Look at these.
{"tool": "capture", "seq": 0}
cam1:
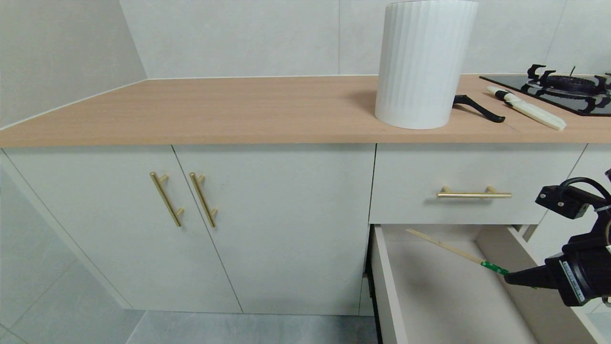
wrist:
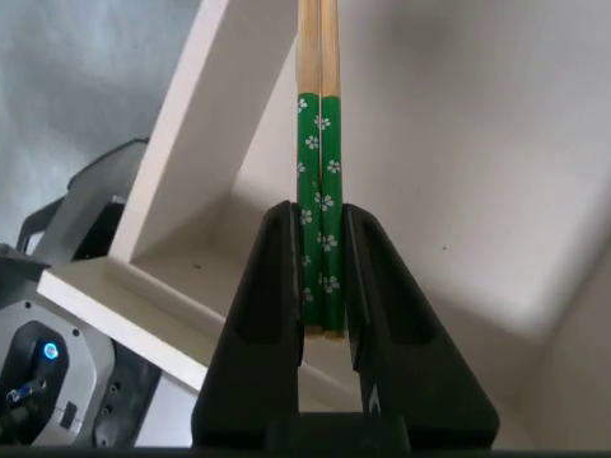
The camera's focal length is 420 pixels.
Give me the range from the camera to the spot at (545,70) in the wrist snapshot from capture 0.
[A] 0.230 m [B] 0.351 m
B
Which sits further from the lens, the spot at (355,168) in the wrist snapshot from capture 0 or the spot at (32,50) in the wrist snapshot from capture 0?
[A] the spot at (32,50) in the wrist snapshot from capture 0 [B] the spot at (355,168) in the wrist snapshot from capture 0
A
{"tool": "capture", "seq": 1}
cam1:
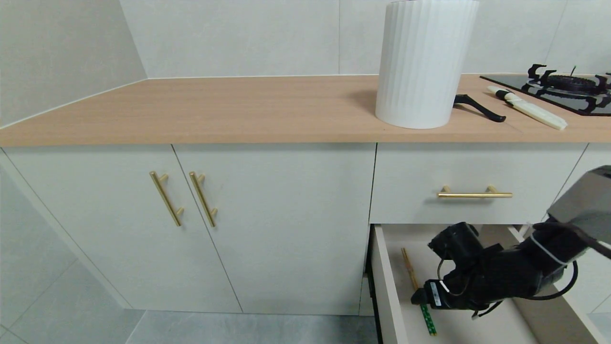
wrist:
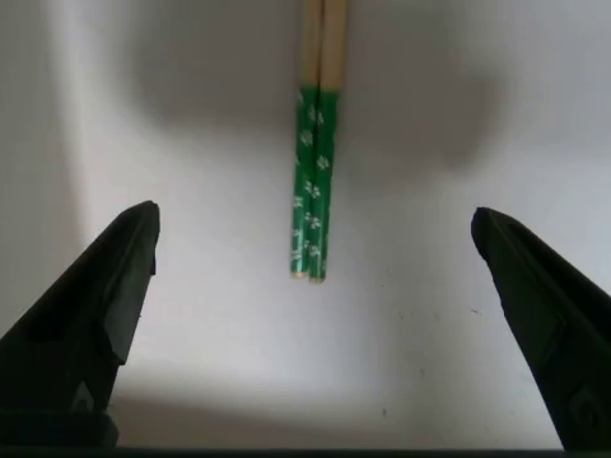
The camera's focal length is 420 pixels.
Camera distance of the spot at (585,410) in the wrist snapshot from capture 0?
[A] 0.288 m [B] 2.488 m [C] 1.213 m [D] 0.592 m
A
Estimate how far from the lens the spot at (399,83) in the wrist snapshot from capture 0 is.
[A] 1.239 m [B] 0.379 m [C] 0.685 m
B
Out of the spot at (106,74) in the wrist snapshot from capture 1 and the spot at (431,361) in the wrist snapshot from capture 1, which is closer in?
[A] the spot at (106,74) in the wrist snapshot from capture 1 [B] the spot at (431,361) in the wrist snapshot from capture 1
A
